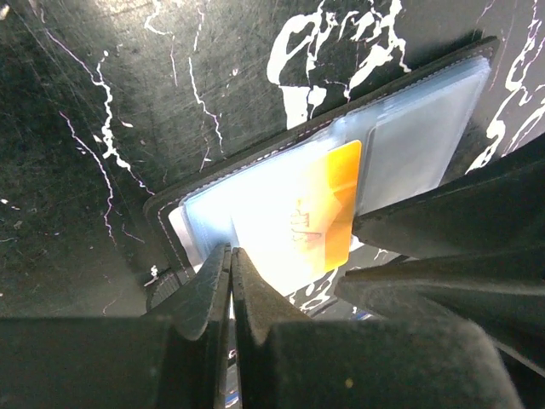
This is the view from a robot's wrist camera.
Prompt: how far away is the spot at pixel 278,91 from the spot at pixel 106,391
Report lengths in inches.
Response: About 4.1 inches apart.

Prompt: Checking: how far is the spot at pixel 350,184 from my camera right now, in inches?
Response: I'd estimate 6.3 inches.

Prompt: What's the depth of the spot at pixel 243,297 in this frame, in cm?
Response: It's 9.0 centimetres away.

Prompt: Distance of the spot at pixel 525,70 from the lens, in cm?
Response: It's about 20.4 centimetres away.

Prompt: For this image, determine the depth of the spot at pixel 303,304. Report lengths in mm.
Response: The camera is 258 millimetres from the spot at pixel 303,304.

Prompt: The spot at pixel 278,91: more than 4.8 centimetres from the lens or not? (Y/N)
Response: Y

